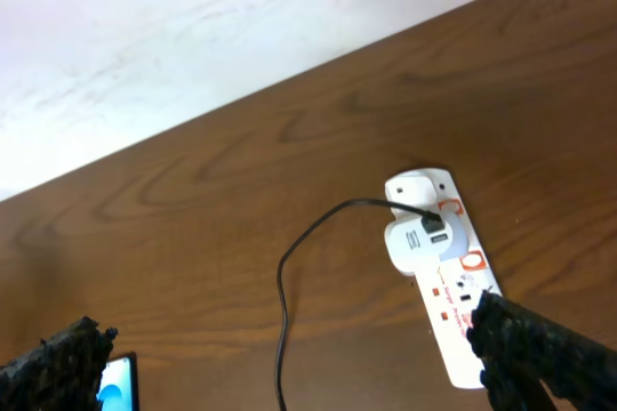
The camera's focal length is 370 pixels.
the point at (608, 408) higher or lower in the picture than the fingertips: Lower.
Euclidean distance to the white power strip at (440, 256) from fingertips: 27.2 cm.
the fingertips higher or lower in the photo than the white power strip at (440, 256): Lower.
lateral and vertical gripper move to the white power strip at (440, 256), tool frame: 14.5 cm to the right; 10.5 cm down.
